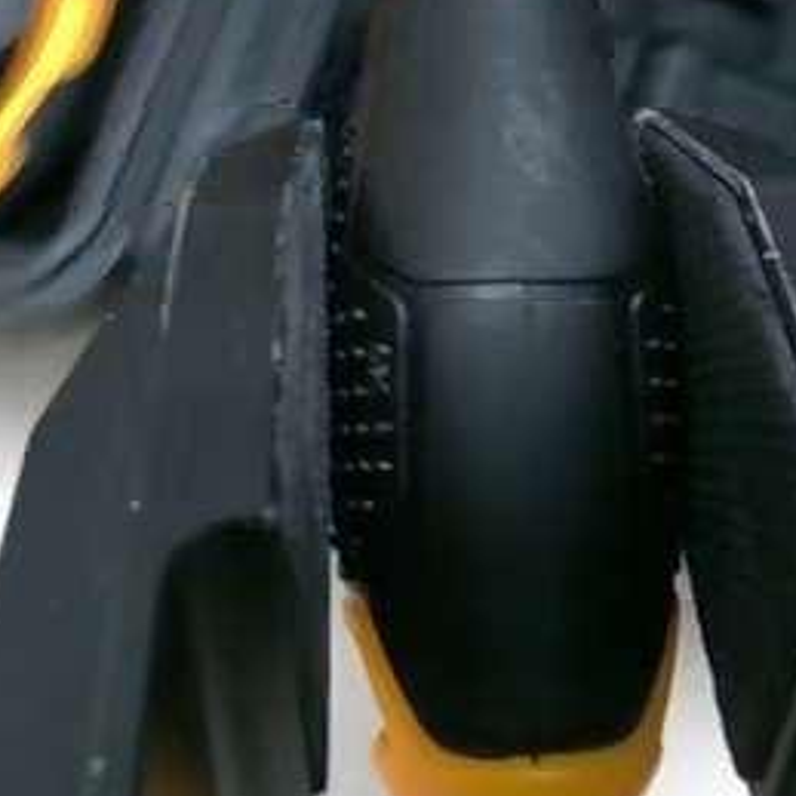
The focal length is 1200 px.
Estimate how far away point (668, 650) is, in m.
0.074
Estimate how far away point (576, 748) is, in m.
0.072
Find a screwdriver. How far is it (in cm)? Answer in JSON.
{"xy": [502, 477], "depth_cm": 7.1}
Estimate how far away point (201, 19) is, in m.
0.156
